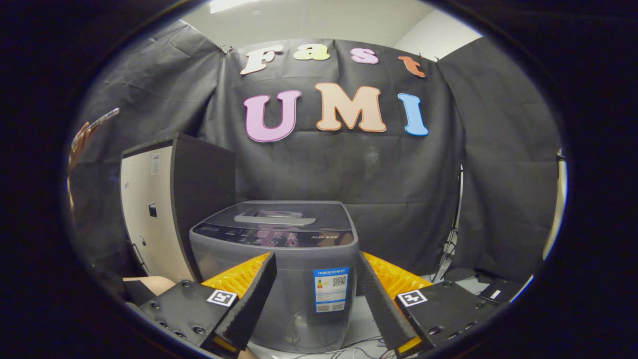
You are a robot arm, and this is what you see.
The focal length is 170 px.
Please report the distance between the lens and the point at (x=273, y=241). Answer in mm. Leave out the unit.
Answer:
281
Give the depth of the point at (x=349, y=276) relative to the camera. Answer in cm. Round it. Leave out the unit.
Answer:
26
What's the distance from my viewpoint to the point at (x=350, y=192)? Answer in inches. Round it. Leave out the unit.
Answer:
29
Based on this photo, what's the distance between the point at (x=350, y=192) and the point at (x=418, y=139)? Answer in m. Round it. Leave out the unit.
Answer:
0.48
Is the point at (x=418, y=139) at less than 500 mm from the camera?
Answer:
No
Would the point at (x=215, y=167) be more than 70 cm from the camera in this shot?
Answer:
No
